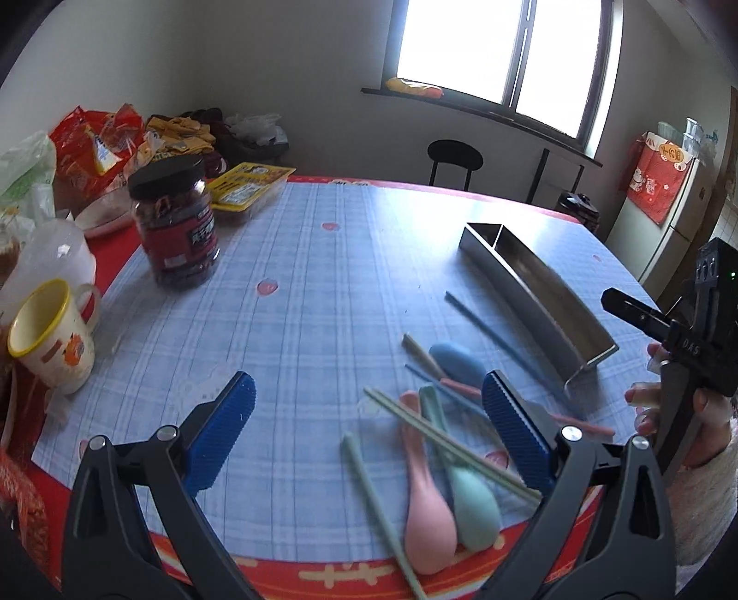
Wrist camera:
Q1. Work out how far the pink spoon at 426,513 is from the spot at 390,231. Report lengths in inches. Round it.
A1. 15

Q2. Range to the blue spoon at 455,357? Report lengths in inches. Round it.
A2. 10

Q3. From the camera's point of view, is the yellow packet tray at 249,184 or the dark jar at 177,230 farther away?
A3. yellow packet tray

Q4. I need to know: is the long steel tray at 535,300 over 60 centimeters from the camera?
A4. no

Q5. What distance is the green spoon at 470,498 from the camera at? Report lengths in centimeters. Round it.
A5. 16

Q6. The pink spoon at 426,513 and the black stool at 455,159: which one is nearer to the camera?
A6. pink spoon

